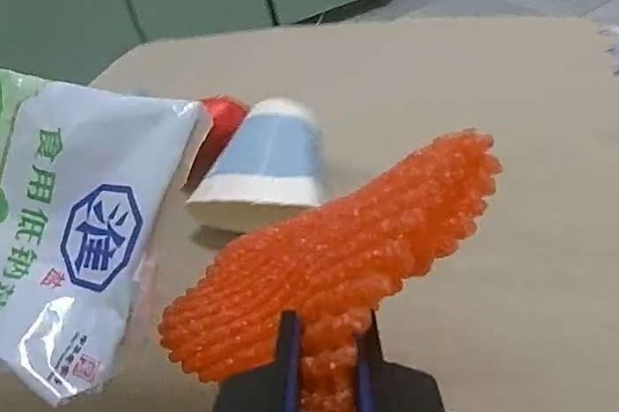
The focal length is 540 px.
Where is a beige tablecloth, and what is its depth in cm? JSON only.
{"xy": [501, 325], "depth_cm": 23.5}
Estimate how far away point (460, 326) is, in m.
0.240
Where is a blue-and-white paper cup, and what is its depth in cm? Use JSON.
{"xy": [262, 174], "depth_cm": 29.9}
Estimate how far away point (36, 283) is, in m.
0.161
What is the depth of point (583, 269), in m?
0.245
